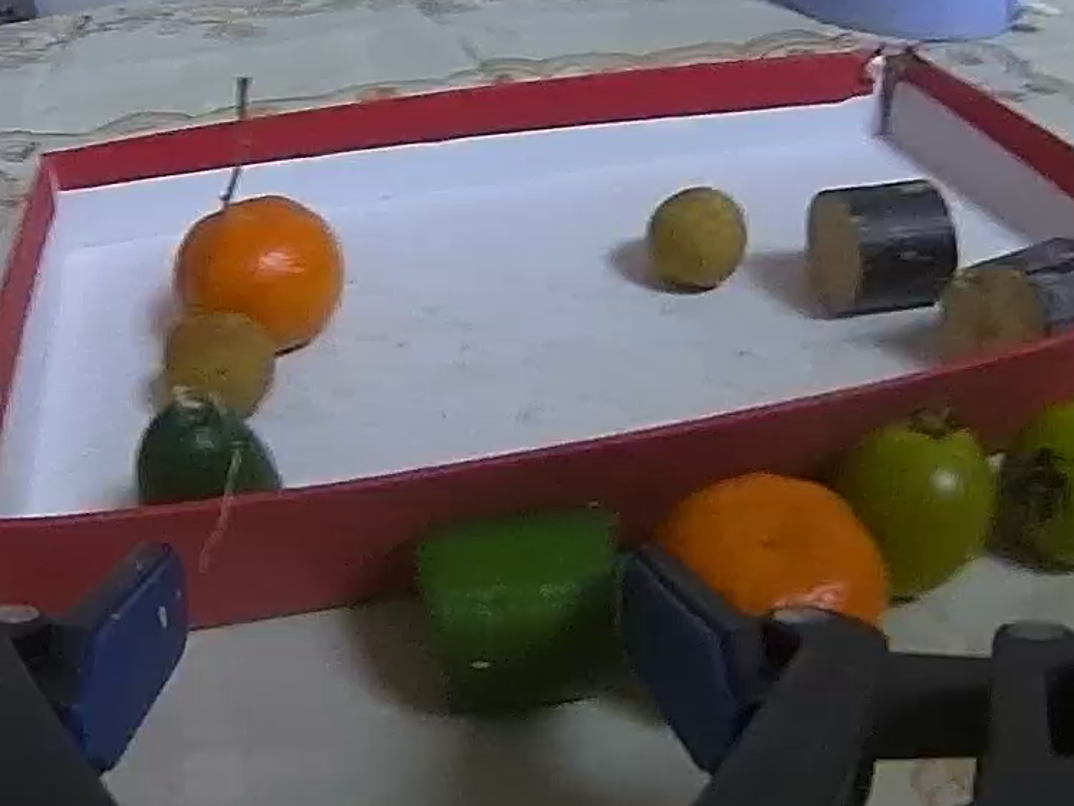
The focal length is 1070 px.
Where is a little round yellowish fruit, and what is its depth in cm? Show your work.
Position in the image: (695, 240)
Opposite edges: (696, 187), (696, 289)
Size in the image = 289 − 187 = 102 px
True size ≈ 2.8 cm
Depth = focal length × true size ÷ size in the image = 1070 × 2.8 ÷ 102 = 29.4 cm
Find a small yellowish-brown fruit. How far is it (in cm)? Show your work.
Position in the image: (224, 357)
Opposite edges: (167, 340), (272, 376)
Size in the image = √((272 − 167)² + (376 − 340)²) = 111 px
True size ≈ 2.6 cm
Depth = focal length × true size ÷ size in the image = 1070 × 2.6 ÷ 111 = 25.1 cm
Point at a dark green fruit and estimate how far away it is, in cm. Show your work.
Position in the image: (193, 454)
Opposite edges: (137, 450), (257, 438)
Size in the image = √((257 − 137)² + (450 − 438)²) = 121 px
True size ≈ 2.2 cm
Depth = focal length × true size ÷ size in the image = 1070 × 2.2 ÷ 121 = 19.5 cm
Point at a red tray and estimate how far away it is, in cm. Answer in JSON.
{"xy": [576, 155], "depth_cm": 36.5}
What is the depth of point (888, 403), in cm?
19.4
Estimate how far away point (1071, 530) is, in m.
0.181
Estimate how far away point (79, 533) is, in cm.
17.6
